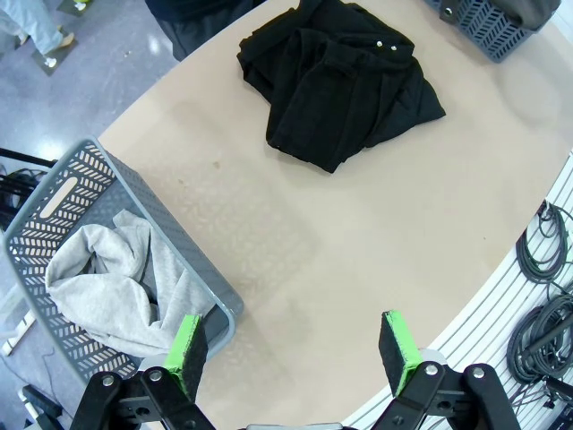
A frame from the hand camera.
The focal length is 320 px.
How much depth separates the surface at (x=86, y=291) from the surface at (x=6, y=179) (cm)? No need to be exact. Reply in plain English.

100 cm farther.

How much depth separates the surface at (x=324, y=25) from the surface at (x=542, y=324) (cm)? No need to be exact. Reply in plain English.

11 cm farther.

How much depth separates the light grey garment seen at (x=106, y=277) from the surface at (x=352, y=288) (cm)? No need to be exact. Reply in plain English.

7 cm farther.

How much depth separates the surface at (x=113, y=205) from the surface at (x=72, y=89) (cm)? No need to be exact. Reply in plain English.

102 cm farther.

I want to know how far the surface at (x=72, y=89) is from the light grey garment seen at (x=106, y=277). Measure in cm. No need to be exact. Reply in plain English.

Roughly 169 cm.

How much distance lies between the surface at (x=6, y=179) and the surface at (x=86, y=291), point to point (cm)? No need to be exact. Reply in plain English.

Close to 170 cm.

